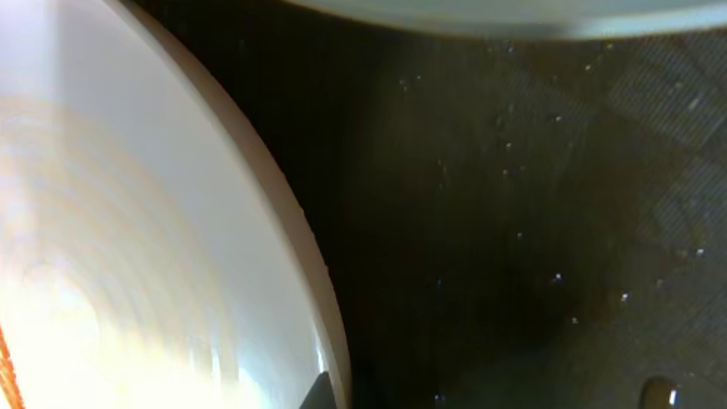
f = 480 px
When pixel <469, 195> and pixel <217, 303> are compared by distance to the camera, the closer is pixel <469, 195>.
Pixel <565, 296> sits 7.5 cm from the camera.
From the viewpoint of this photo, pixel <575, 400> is 7.8 cm away.
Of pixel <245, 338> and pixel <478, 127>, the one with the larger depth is pixel <245, 338>.
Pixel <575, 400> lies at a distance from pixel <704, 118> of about 4.7 cm.
